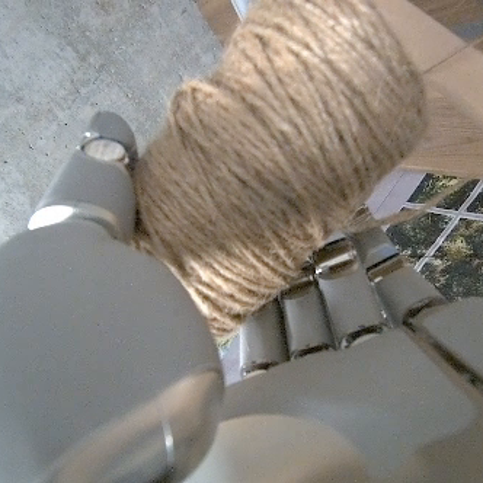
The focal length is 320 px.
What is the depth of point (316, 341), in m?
0.102
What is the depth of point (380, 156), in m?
0.092
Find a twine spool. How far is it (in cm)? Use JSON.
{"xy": [284, 137], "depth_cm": 8.4}
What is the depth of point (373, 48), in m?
0.080
